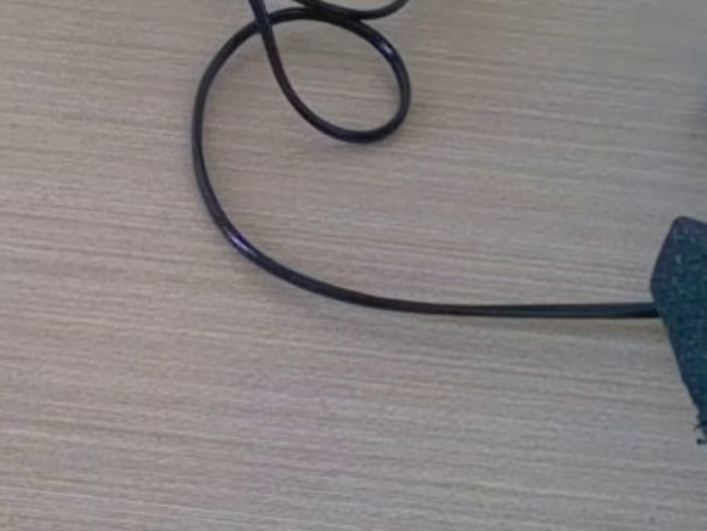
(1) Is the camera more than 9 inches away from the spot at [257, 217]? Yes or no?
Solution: Yes.
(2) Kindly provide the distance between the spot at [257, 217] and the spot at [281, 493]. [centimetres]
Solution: 9.2
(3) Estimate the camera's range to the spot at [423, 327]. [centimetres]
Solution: 33.5
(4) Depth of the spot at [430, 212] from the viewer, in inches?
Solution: 14.2
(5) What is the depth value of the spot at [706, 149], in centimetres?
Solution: 40.4
